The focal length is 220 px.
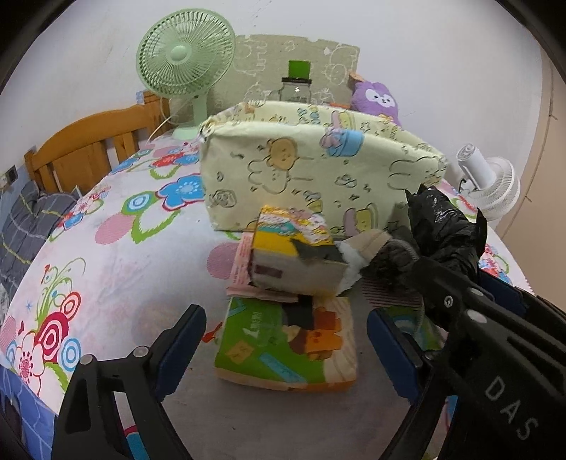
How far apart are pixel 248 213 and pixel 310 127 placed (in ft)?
0.271

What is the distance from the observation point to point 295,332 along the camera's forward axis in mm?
108

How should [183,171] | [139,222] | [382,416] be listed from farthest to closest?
[183,171] > [139,222] > [382,416]

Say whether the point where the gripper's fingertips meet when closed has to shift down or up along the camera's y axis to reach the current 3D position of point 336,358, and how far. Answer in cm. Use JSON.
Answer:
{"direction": "down", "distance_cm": 2.1}

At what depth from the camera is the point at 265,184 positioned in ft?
0.504

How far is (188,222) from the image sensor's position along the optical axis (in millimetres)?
203

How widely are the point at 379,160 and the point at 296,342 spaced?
5.08 inches

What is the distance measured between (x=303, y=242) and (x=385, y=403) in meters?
0.111

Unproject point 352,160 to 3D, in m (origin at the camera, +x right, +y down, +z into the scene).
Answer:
(0.046, -0.060, 0.137)

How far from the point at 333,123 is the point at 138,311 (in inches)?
11.46

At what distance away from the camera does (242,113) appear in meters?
0.213

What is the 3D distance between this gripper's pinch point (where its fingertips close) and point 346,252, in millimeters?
64

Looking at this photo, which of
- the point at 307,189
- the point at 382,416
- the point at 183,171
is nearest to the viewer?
the point at 382,416

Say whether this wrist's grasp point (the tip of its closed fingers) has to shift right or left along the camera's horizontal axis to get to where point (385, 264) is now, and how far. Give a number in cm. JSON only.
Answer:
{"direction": "right", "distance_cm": 7.1}

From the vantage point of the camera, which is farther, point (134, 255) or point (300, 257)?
point (134, 255)

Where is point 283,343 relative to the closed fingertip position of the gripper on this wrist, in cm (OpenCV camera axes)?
(-0.1, 1.3, -2.8)

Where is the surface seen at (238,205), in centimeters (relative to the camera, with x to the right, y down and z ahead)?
(-3.7, -3.3, 16.6)

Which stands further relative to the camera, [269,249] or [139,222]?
[139,222]

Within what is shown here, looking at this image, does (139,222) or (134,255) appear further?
(139,222)

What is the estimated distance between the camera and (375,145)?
0.127 meters

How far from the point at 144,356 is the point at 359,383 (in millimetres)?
114

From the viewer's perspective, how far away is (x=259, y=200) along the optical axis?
0.163 m

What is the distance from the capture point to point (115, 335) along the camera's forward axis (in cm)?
11.0

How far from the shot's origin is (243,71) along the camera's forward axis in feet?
1.508

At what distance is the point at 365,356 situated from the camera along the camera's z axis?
11.9 centimetres

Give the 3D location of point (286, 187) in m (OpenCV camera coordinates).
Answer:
(0.001, -0.044, 0.155)

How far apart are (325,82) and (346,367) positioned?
673mm
